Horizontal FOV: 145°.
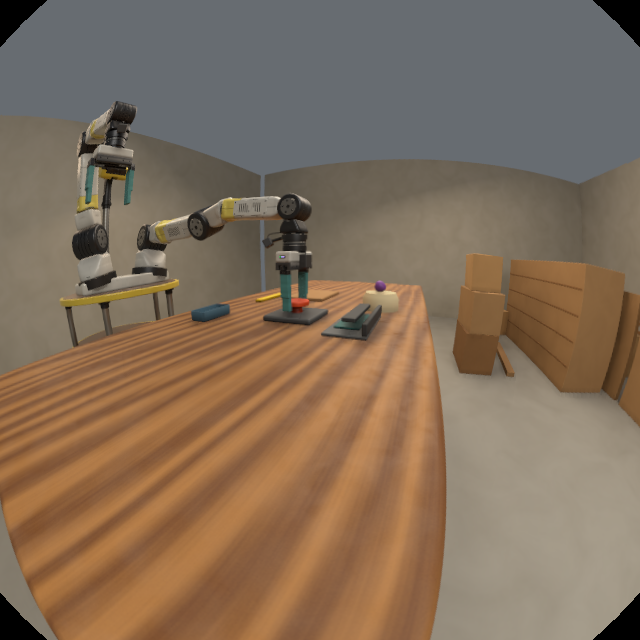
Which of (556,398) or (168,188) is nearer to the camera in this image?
(556,398)

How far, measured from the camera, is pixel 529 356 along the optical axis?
216.5cm

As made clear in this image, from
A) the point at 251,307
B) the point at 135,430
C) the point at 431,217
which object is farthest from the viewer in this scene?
the point at 431,217

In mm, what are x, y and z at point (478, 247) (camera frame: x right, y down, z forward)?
(2679, -1226, 3585)

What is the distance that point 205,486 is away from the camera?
156 millimetres

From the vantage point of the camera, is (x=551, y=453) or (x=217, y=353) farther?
(x=551, y=453)

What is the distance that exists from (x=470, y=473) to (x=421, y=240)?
379.7 cm

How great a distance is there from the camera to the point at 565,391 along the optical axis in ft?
4.580

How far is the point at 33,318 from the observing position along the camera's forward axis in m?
1.322

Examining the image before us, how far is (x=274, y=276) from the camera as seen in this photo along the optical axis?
5.117 m

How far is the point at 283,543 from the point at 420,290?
53.34 inches

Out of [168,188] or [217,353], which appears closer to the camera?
[217,353]

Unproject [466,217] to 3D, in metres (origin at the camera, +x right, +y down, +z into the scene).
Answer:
(2.472, -1.729, 3.540)

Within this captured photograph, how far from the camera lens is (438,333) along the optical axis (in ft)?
10.458

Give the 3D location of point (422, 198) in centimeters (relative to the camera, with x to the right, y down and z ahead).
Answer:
(175.0, -207.4, 374.1)

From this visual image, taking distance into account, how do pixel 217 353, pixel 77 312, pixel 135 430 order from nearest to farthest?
1. pixel 135 430
2. pixel 217 353
3. pixel 77 312

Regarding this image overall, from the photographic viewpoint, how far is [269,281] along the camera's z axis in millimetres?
5188

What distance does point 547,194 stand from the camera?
9.155ft

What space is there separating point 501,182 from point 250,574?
504.9 centimetres

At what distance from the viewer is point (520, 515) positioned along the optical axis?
0.604m

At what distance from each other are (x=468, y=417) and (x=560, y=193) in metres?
4.619

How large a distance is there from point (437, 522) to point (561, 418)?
2007mm

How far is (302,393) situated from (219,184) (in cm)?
446.4
